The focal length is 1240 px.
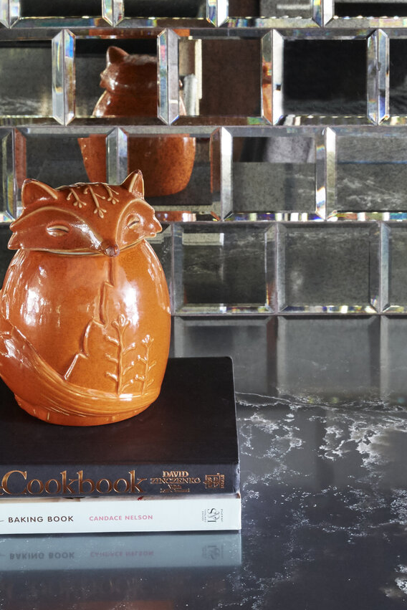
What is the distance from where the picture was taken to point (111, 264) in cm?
110

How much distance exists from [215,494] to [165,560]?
8cm

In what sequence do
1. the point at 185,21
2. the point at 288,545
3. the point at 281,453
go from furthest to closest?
1. the point at 185,21
2. the point at 281,453
3. the point at 288,545

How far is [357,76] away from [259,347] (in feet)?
1.32

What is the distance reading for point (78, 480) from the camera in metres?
1.04

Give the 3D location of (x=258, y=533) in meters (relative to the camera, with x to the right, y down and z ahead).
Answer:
(0.05, 0.20, 1.06)

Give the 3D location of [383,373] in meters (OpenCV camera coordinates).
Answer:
(0.23, 0.09, 1.57)

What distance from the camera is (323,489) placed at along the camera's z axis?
1170 mm

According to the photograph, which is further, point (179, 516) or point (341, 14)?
point (341, 14)

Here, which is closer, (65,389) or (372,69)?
(65,389)

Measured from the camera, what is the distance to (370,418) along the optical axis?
1392mm

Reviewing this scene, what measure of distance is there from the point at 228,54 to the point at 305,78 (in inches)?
4.4

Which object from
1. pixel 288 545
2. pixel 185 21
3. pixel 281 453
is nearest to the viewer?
pixel 288 545

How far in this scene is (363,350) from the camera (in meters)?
1.67

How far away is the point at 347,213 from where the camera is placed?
1.80m

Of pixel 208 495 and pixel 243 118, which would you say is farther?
pixel 243 118

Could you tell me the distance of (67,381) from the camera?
1.11m

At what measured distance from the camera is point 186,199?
1799 millimetres

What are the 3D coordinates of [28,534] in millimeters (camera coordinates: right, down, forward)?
(-149, 194, 1045)

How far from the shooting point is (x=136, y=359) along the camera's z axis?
113 centimetres

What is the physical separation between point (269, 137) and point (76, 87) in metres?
0.28

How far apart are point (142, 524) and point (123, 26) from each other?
2.92 feet

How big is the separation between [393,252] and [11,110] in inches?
22.8
